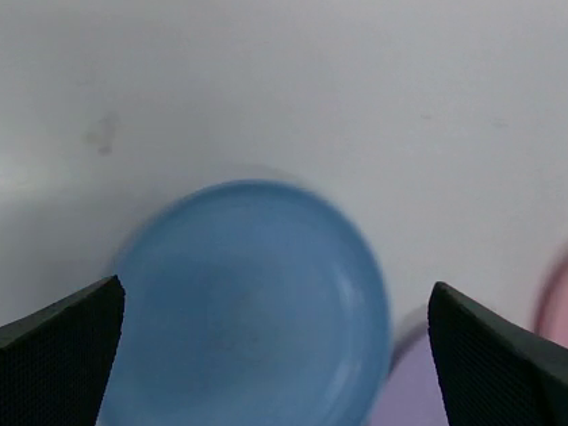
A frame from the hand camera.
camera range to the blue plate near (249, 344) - 34 cm
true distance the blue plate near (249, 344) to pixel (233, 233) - 7 cm
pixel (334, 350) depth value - 37 cm
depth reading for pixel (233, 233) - 34 cm
